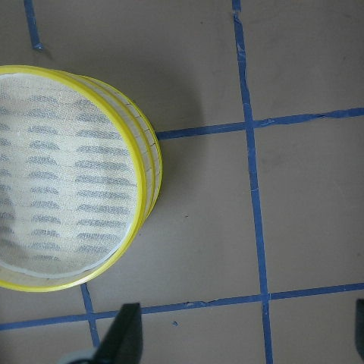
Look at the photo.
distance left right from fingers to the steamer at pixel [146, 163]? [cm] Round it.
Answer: 9 cm left
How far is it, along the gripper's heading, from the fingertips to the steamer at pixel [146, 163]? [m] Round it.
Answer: 0.20 m
